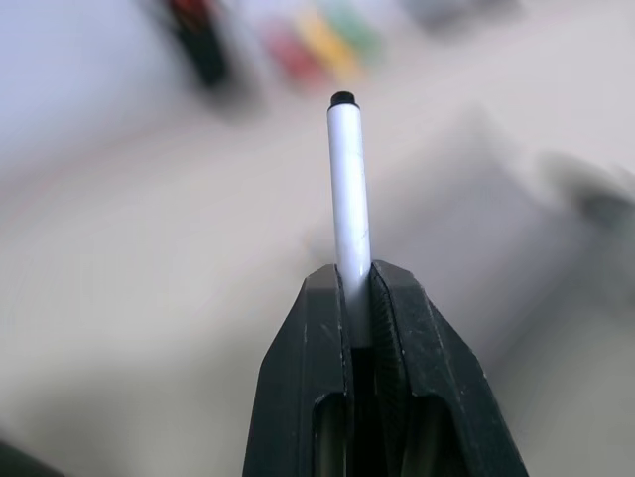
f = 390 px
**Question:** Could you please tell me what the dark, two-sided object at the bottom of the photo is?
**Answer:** A robot gripper's jaws

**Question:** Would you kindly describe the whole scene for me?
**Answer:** A black gripper reaches up from the bottom of the photo, with its jaws closed around a slim white cylindrical object that has a black tip. Behind it is a blurred, pale surface with a greyish area on the right. Out-of-focus patches of red, yellow and green and some dark shapes appear towards the top.

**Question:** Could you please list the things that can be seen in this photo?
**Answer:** A black gripper, a white stick-like object with a black tip, a pale surface, and several blurry objects including red, yellow and green shapes are in view.

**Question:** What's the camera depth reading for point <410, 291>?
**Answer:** Roughly 7.5 cm.

